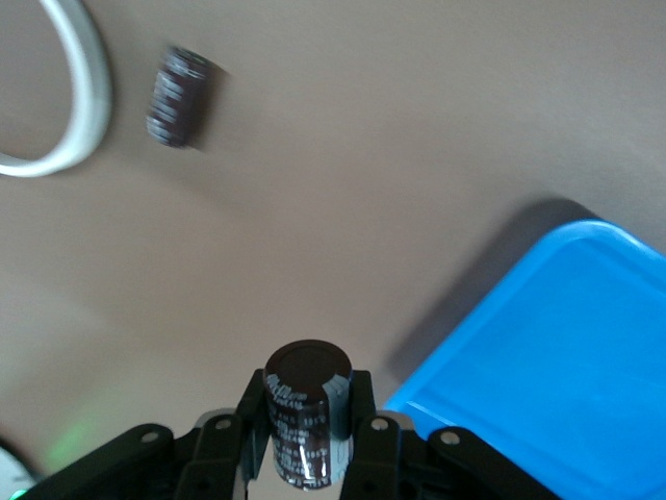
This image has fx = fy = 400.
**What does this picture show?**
A black gripper holds a dark cylindrical component with pale printing above a greyish-beige surface, with a similar component, a blue tray and part of a white ring-like object nearby.

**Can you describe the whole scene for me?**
The view looks down on a plain greyish-beige surface, with a black two-fingered gripper at the bottom grasping a dark cylinder that looks like a capacitor. A second dark cylinder with pale printing lies toward the upper left, next to a curved white rim that is cut off by the edge of the photo. A bright blue tray fills the lower right, and there is a faint green glow on the surface at the lower left.

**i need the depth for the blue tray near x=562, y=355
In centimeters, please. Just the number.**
35.3

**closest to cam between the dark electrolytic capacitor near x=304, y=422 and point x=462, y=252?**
dark electrolytic capacitor near x=304, y=422

